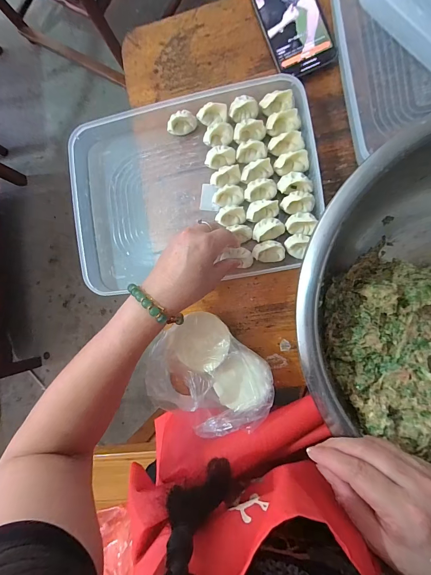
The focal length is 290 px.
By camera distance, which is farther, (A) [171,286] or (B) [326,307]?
(B) [326,307]

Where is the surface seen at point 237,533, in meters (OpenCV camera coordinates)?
(0.018, 0.199, 0.235)

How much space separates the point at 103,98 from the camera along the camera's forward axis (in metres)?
1.088

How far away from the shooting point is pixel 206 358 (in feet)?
1.192

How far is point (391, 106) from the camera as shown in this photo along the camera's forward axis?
1.261 ft

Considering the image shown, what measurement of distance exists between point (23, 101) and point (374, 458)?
58.93 inches

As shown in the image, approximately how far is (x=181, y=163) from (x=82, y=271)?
214 millimetres

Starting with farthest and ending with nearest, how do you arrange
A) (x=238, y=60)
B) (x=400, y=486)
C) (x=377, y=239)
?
(x=238, y=60) > (x=377, y=239) > (x=400, y=486)

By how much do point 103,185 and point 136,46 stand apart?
0.222m

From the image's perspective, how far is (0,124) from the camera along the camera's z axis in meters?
1.114

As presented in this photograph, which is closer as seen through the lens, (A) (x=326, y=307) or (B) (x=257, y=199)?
(A) (x=326, y=307)

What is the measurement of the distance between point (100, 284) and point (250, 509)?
13.44 inches

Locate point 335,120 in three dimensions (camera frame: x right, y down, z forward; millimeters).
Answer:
(166, -230, 400)

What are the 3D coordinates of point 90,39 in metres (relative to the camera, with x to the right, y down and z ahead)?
(-0.462, -0.914, 1.068)

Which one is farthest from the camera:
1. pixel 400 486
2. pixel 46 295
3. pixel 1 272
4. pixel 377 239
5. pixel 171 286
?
pixel 46 295

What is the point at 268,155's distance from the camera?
404 mm

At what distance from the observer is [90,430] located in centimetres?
31.7

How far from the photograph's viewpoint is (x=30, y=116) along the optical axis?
44.02 inches

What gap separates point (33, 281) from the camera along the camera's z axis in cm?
106.7

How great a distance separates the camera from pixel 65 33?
1.083 meters

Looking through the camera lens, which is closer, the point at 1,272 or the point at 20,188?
the point at 1,272

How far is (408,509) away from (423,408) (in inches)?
3.96

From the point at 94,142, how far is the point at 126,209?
12.0cm
